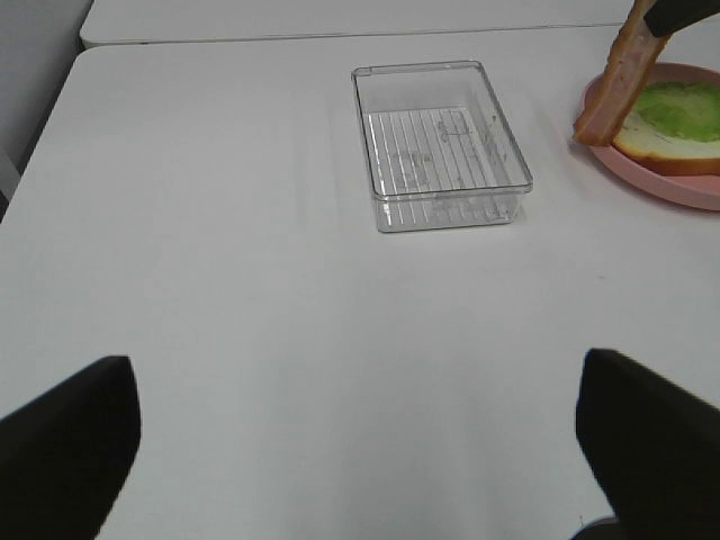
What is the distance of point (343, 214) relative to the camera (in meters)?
0.494

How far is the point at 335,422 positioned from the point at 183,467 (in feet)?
0.321

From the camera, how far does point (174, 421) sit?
14.50 inches

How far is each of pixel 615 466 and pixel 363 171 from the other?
0.441 meters

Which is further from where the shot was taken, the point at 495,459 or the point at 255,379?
the point at 255,379

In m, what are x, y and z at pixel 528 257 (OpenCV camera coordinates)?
(0.141, 0.010, 0.459)

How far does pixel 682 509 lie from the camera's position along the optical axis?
0.088 metres

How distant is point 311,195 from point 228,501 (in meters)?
0.268

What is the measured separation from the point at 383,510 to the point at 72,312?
27.2cm

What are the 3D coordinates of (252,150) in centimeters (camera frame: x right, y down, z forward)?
(-10.4, -9.5, 55.3)

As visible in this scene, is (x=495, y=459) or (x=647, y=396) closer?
(x=647, y=396)

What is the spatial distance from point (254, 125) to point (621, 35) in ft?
1.146

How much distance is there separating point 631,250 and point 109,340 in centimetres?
41.7

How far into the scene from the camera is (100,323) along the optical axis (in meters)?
0.419

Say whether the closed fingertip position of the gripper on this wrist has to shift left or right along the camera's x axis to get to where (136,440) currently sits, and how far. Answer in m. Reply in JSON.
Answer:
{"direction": "left", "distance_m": 0.047}

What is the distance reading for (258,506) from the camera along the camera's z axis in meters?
0.332

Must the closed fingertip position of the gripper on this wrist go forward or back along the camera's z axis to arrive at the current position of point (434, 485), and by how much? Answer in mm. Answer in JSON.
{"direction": "forward", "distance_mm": 218}

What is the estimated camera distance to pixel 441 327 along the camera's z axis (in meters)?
0.414

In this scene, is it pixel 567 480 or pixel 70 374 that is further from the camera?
pixel 70 374

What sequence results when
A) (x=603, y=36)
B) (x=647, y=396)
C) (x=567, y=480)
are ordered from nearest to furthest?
1. (x=647, y=396)
2. (x=567, y=480)
3. (x=603, y=36)

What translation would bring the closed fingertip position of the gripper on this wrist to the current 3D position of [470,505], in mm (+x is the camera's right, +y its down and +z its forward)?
(67, 122, 210)

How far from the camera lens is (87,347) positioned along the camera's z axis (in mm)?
406

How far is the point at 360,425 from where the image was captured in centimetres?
36.4

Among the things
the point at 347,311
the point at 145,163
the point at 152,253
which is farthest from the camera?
the point at 145,163

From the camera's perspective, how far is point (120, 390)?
0.111m

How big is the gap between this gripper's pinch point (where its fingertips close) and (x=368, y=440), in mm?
255

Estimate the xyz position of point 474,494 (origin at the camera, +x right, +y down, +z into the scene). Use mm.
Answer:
(70, 149, 335)
